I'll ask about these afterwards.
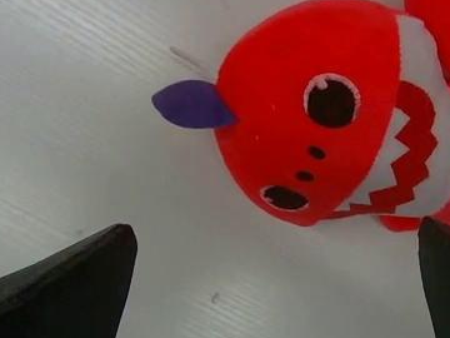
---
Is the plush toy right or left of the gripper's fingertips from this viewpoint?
right
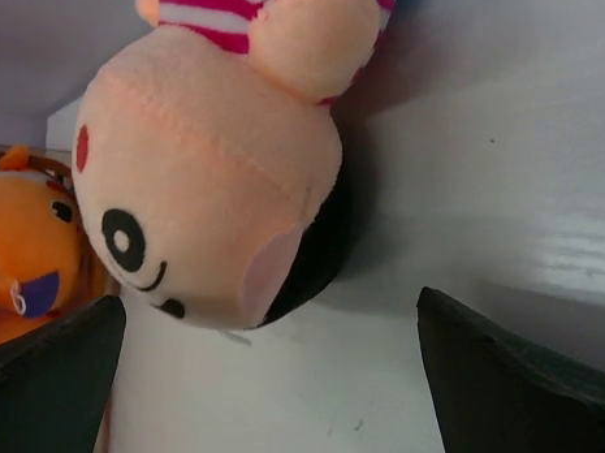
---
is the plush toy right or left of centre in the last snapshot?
left
